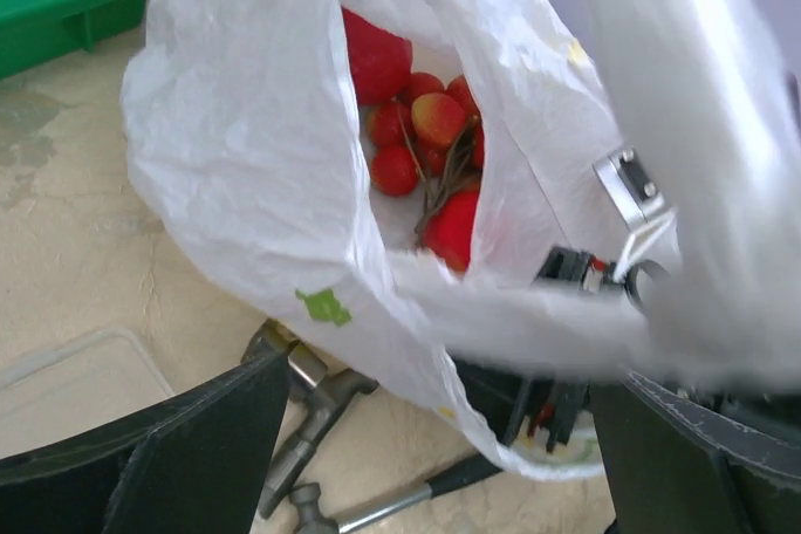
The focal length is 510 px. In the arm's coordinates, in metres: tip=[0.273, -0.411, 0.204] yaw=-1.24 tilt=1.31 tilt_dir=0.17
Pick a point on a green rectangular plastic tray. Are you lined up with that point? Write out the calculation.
Green rectangular plastic tray: at (19, 34)
Where the gripper would land, going straight down: (283, 439)
Offset right in the picture ≈ -0.164 m
Offset up in the picture ≈ 0.174 m
Picture right, in the arm's axes = (cos(yaw), sin(yaw)) = (cos(-1.24), sin(-1.24)) = (0.325, -0.946)
Picture up, in the arm's axes = (-sin(yaw), cos(yaw)) = (0.946, 0.325)
Move = offset right × picture right + offset up × picture up = -0.164 × (0.325, -0.946) + 0.174 × (0.946, 0.325) = (0.111, 0.212) m
Goal = tip + move = (0.273, -0.411) + (0.111, 0.212) = (0.384, -0.199) m
Length of the move = √(0.111² + 0.212²) = 0.239 m
Lined up (within 0.02 m)? 0.239 ≥ 0.02, so no
